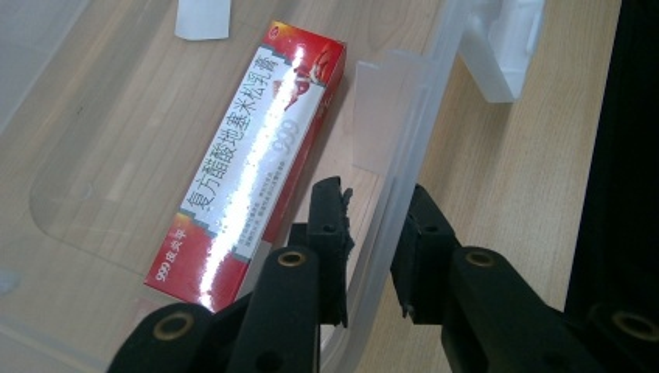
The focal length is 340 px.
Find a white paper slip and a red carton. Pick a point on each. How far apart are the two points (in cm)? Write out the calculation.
White paper slip: pixel (199, 27), depth: about 20.0 cm
Red carton: pixel (238, 196), depth: about 14.8 cm
Gap across the image: about 10.6 cm
Depth gap = 20.0 - 14.8 = 5.2 cm
Total distance = sqrt(gap across the image^2 + depth gap^2) = sqrt(10.6^2 + 5.2^2) = 11.8 cm
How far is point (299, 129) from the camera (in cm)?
15.6
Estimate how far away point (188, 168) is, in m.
0.181
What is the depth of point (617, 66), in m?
0.190
